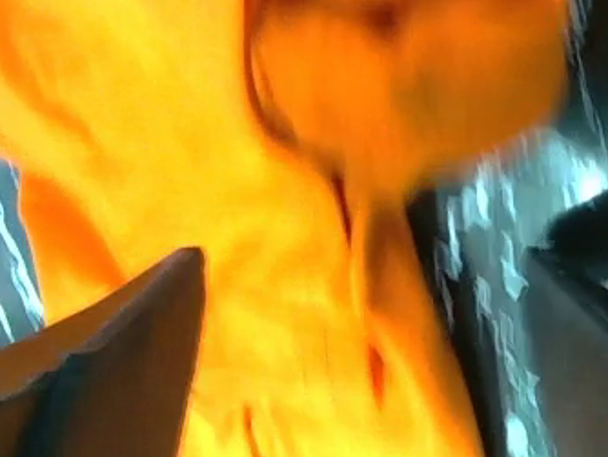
Say how far the tool tip is from the orange cloth at [228, 17]. A rough figure will do. Say it as you would aloud. Answer: Fifty-nine millimetres.
